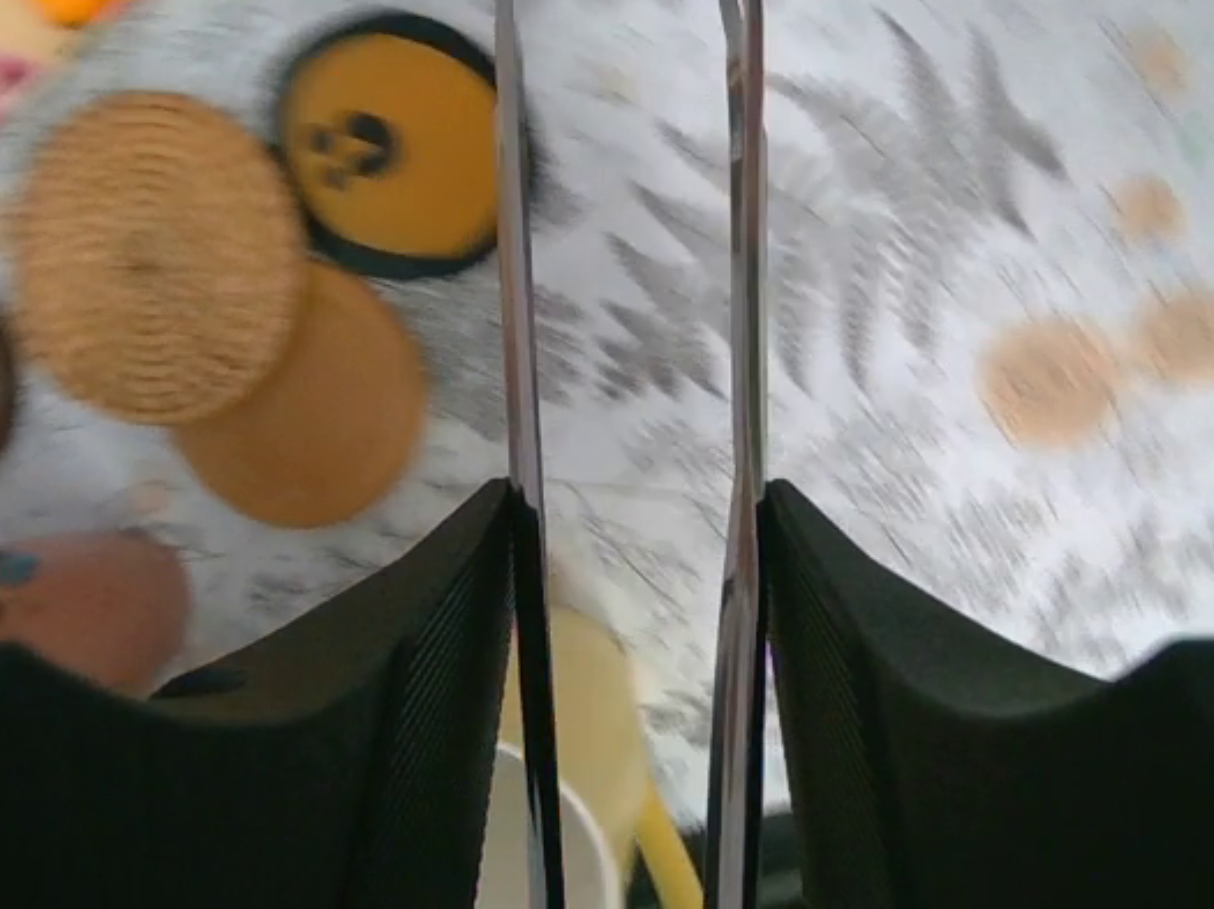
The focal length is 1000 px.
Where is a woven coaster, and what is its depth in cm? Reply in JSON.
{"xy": [160, 250], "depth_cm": 31.5}
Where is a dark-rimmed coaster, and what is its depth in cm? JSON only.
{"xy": [385, 109], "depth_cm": 31.0}
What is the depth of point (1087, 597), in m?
0.310
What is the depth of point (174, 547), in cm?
34.4
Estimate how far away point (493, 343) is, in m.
0.319
